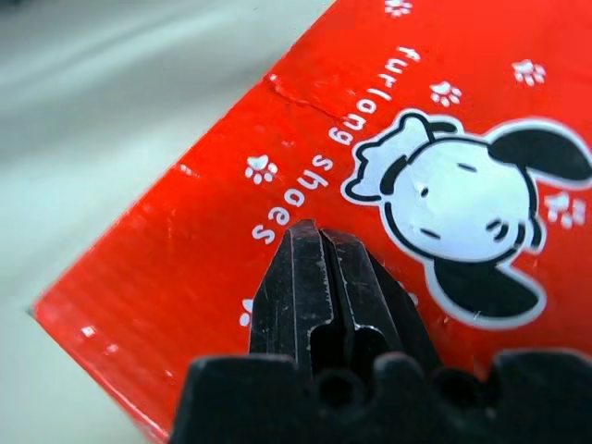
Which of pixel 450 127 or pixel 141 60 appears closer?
pixel 450 127

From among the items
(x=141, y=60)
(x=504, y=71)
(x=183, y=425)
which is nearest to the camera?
(x=183, y=425)

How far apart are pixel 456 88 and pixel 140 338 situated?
0.134m

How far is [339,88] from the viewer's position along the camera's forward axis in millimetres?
138

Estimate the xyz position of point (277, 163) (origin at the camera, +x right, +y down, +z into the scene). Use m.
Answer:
(-0.005, -0.019, 0.127)

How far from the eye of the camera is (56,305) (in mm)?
102

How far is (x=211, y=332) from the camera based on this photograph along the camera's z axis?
0.100 meters

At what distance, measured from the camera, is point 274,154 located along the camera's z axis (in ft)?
0.420

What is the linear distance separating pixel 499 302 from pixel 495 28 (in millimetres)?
112

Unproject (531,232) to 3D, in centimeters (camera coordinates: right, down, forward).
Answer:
(7.1, 0.4, 10.8)

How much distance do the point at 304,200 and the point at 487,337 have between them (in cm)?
6.5

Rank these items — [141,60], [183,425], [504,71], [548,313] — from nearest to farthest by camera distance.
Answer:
[183,425]
[548,313]
[504,71]
[141,60]

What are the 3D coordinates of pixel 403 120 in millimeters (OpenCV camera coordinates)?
(40, -35, 131)

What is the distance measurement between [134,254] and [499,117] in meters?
0.130

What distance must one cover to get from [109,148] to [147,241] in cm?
13.1

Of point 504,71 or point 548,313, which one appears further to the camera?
point 504,71

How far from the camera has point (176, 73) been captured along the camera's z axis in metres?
0.246

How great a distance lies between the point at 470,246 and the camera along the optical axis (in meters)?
0.107

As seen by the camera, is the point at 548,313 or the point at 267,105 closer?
the point at 548,313

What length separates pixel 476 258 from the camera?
105 mm

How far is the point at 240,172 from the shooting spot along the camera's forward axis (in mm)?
125

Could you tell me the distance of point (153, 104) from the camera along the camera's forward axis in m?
0.232

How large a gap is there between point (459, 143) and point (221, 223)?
8.4cm
